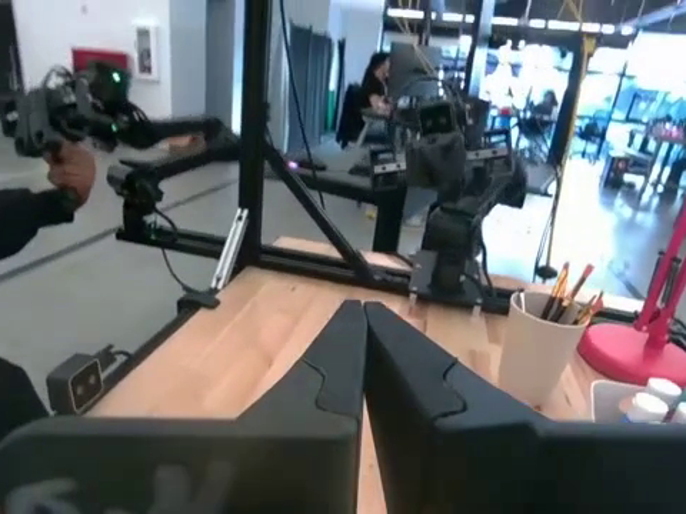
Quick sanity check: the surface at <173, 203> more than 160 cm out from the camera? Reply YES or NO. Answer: YES
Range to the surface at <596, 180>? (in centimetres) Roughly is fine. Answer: 549 cm
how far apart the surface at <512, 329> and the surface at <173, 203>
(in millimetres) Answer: 3526 mm
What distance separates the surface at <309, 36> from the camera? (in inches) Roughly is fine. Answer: 185 in
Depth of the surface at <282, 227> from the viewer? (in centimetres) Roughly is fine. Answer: 281 cm
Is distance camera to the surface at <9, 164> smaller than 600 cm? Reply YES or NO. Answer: YES
